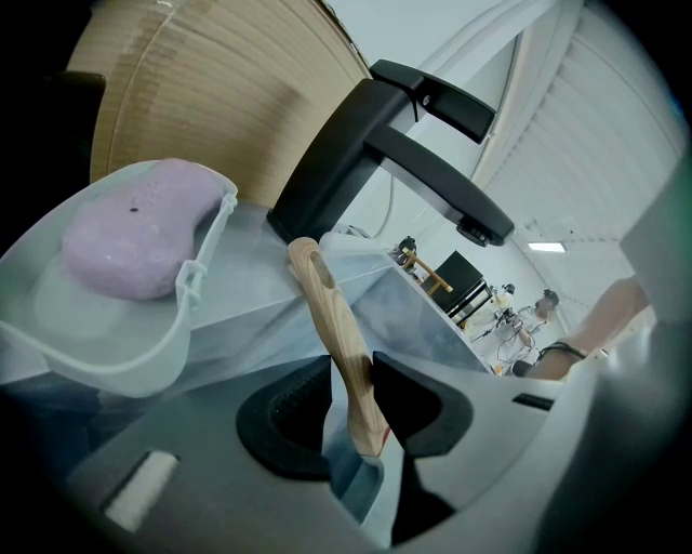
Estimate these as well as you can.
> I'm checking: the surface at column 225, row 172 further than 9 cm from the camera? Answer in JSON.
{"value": true}
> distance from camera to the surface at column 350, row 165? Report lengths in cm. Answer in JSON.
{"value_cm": 10.2}
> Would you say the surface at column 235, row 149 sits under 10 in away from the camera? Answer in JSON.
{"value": true}
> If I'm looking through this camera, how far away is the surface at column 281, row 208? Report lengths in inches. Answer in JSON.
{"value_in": 5.0}
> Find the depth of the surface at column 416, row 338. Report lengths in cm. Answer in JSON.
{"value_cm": 30.6}
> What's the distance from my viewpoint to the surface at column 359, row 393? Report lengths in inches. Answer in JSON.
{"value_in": 4.1}
